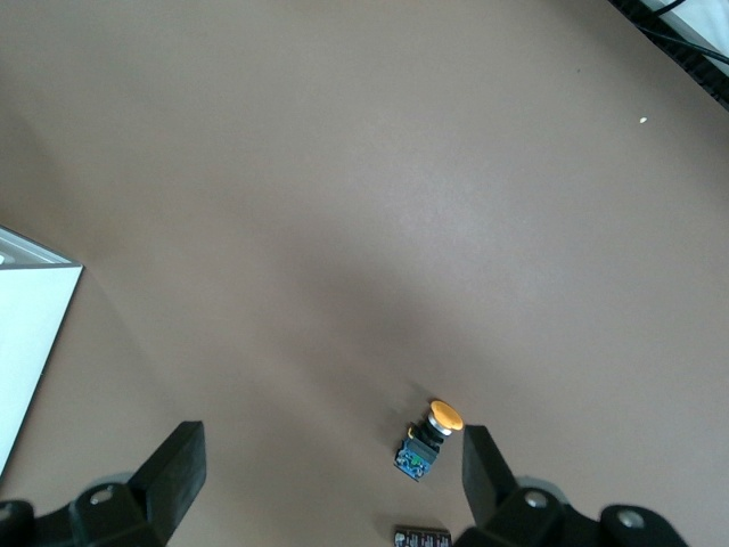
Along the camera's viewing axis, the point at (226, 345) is 51.1 centimetres out.
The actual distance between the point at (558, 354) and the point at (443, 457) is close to 16.7 centimetres.
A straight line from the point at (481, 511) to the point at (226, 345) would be 43.4 centimetres long.
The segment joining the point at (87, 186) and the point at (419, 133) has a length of 39.7 centimetres.
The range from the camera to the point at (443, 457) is 48.5 centimetres.
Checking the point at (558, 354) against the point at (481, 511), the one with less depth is the point at (481, 511).
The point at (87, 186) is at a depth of 52.2 centimetres.
